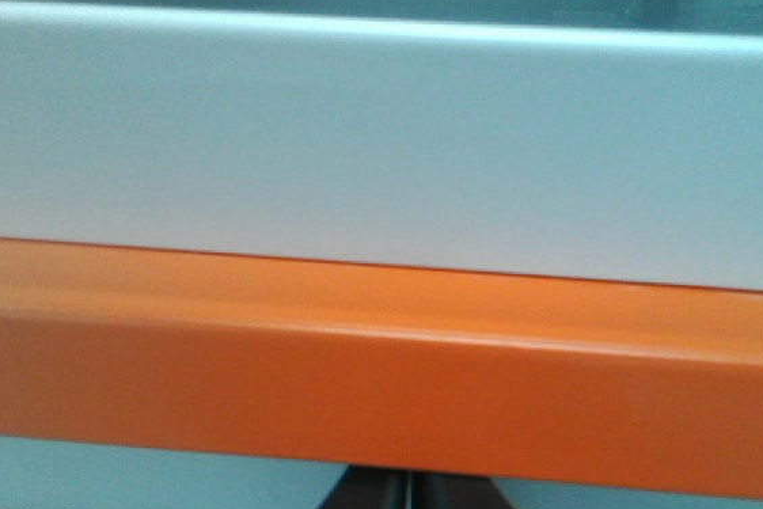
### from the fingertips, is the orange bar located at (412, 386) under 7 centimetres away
Yes

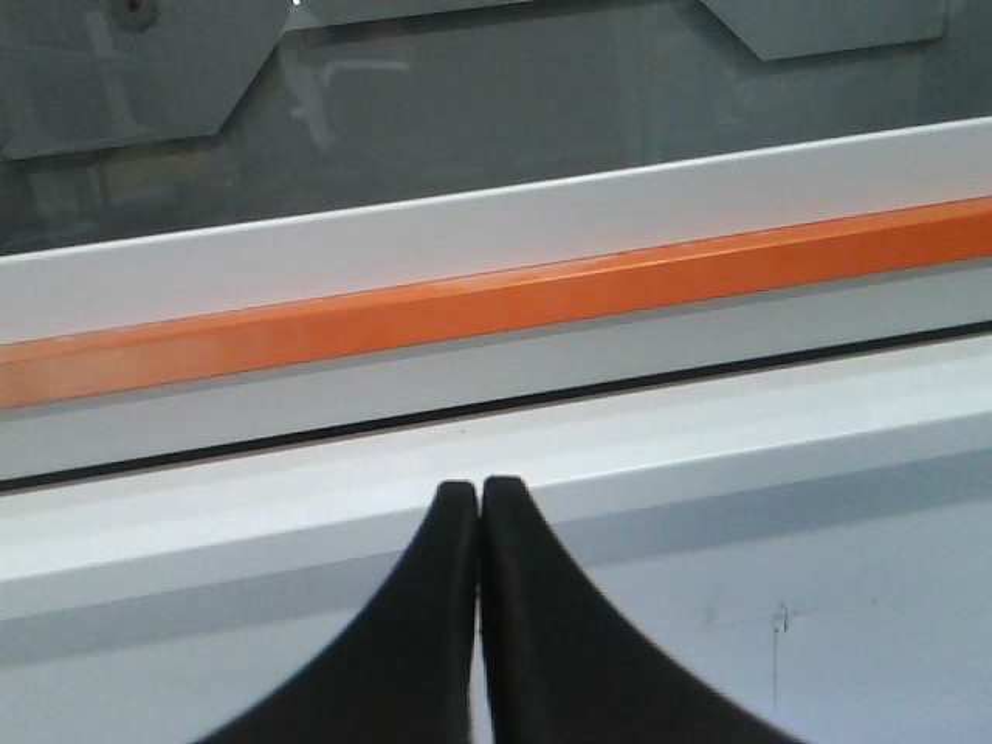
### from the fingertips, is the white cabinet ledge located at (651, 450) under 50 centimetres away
Yes

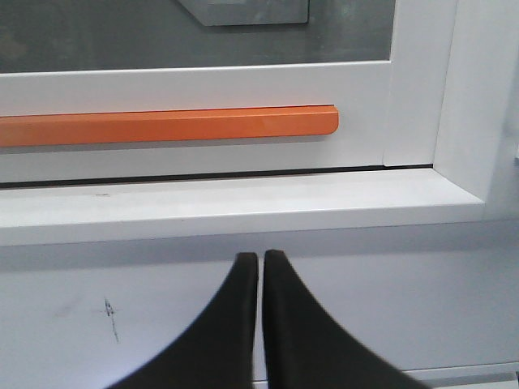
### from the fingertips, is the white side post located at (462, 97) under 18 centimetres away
No

